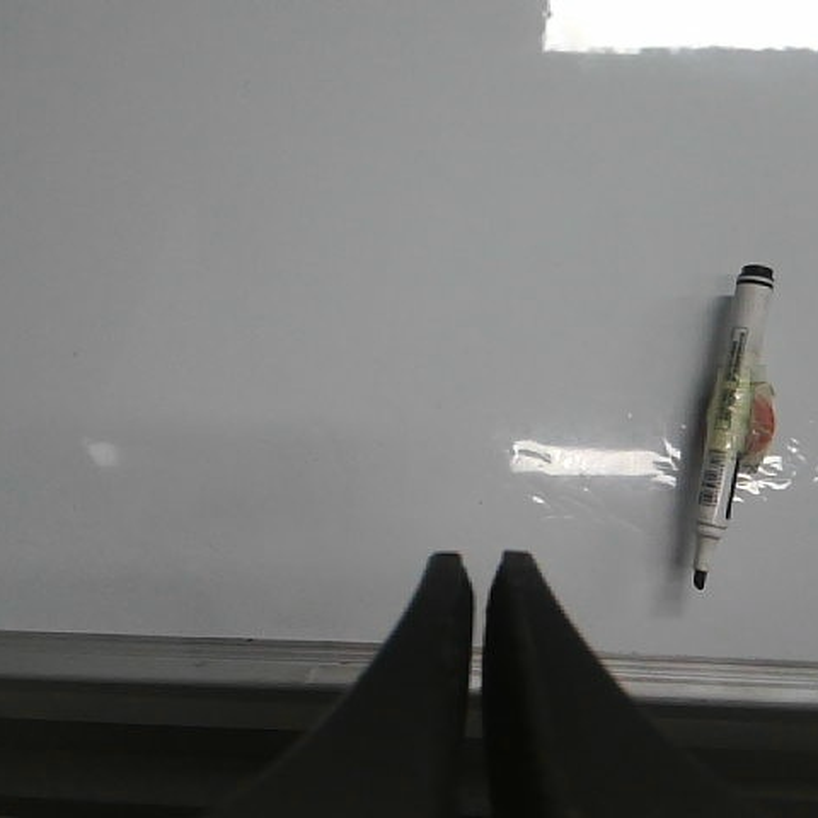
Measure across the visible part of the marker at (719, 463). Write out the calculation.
Real size ≈ 13.4 cm
Edge pixels: (698, 586), (755, 264)
Size in pixels = sqrt((755 - 698)^2 + (586 - 264)^2) = 327 px
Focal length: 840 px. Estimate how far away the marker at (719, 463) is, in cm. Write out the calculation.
Depth = focal length * real size / size in pixels = 840 * 13.4 / 327 = 34.4 cm
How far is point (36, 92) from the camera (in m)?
0.37
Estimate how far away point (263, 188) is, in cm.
36.8
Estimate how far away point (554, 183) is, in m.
0.37
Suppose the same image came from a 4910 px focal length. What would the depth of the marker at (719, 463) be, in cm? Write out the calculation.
Depth = focal length * real size / size in pixels = 4910 * 13.4 / 327 = 201.2 cm
